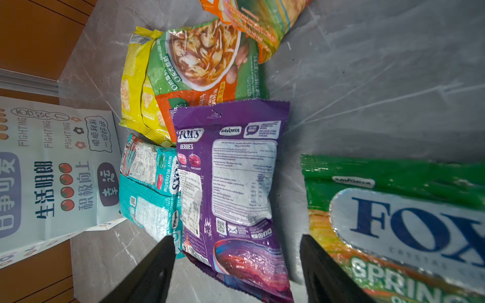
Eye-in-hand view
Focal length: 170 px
Prompt: Suppose a hand presses on the camera-view right side of the green packet at (396, 215) and shoves it sideways; will the green packet at (396, 215) go toward the gripper or away from the gripper?
A) toward the gripper
B) away from the gripper
Response: A

Prompt: If this shot were printed on clear film and looked at from the front, would the bagged purple packet at (228, 135) appear on the right or left of the green packet at (396, 215)?
A) left
B) right
Response: A

